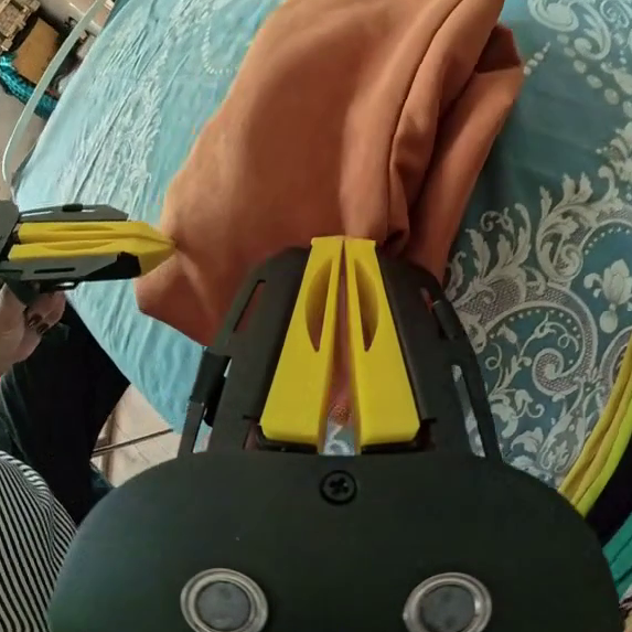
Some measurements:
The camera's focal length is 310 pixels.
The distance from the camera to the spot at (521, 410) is 0.224 metres.
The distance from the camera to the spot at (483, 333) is 0.238 metres.
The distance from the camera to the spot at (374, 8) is 0.185 metres.
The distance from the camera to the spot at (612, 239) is 0.189 metres.
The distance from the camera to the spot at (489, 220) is 0.234 metres.
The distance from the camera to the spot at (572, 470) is 0.198 metres.
